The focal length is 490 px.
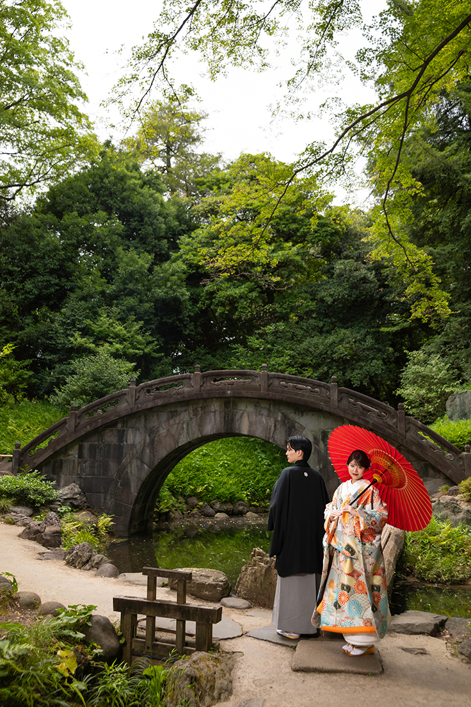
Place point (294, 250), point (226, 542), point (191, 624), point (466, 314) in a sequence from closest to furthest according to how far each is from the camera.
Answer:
1. point (191, 624)
2. point (226, 542)
3. point (466, 314)
4. point (294, 250)

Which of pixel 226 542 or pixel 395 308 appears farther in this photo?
pixel 395 308

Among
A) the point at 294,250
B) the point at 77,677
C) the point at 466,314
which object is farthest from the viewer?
the point at 294,250

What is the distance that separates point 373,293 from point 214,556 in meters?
13.0

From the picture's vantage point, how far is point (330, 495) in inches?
478

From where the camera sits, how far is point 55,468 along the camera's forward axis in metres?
13.6

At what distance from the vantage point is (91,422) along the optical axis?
13305 mm

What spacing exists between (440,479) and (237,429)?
16.1ft

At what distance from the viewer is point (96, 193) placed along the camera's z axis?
22641mm

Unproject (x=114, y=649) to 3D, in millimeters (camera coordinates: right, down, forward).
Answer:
(-1067, 2604, 4281)

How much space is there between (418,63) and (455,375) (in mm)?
9920

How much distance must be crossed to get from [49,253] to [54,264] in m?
0.52

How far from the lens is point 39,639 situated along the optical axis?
383cm

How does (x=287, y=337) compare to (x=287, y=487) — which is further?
(x=287, y=337)

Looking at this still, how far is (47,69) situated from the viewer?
19281mm

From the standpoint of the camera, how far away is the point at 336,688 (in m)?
3.76

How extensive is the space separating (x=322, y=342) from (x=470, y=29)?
13.2m

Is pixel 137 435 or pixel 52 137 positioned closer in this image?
pixel 137 435

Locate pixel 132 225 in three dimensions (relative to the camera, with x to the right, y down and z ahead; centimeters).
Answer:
(-484, -601, 2292)

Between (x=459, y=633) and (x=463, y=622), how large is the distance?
26cm

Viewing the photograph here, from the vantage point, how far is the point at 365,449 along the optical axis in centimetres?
454

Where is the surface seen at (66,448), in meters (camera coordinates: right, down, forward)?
(-4.69, 2.64, 13.52)

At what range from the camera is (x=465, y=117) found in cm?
1521
